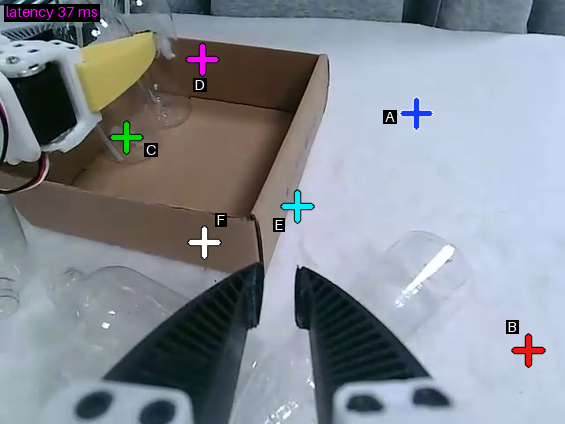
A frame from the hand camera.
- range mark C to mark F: 0.141m.
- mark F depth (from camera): 0.210m.
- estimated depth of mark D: 0.303m.
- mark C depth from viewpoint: 0.302m.
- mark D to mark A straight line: 0.173m.
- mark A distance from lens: 0.322m.
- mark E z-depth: 0.261m.
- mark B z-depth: 0.199m.
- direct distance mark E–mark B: 0.149m.
